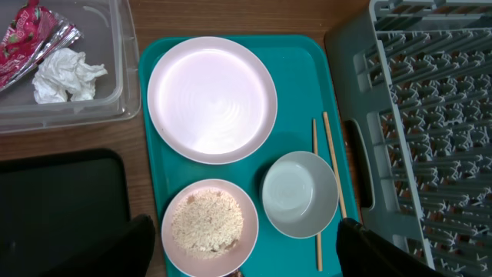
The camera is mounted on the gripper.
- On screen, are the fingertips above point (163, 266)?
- Yes
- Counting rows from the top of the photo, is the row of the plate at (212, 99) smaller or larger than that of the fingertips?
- Smaller
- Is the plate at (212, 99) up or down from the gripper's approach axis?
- Down
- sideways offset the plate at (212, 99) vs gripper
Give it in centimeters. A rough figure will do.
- Left 5 cm
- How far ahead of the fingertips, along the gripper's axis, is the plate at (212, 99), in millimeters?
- 288 mm
